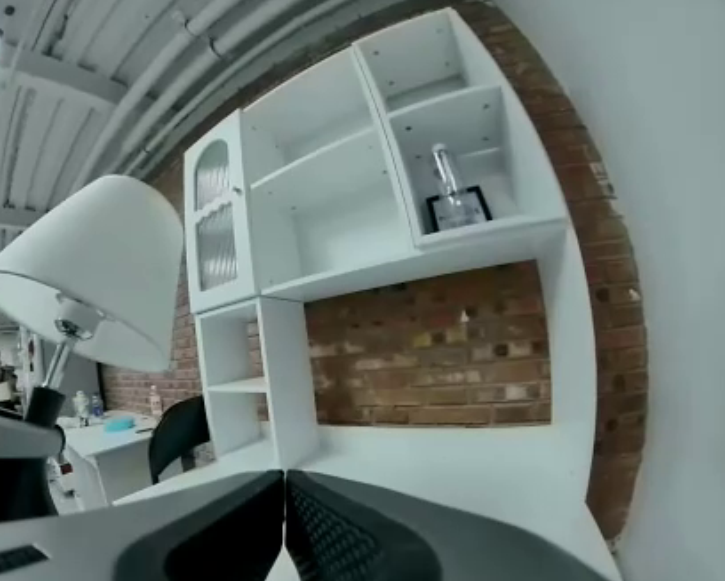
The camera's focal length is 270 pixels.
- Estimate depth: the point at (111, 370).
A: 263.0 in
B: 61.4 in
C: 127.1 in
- B
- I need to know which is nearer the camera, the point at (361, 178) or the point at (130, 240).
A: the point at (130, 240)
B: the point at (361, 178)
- A
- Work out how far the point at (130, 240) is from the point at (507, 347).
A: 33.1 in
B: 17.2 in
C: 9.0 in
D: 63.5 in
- A
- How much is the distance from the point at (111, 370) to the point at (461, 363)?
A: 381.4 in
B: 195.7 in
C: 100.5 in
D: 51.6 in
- C
